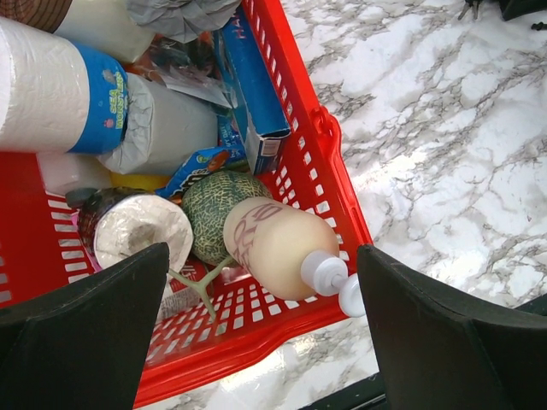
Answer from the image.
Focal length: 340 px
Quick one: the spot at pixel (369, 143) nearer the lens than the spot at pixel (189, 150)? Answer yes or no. No
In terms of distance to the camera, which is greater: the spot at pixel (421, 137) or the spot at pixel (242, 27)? The spot at pixel (421, 137)
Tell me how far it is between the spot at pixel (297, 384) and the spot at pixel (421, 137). 0.412 m
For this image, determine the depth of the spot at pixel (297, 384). 0.464 m
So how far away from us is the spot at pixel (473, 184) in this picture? 0.514 m
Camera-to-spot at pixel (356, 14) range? 0.550 m
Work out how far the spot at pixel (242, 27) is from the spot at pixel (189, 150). 0.140 m
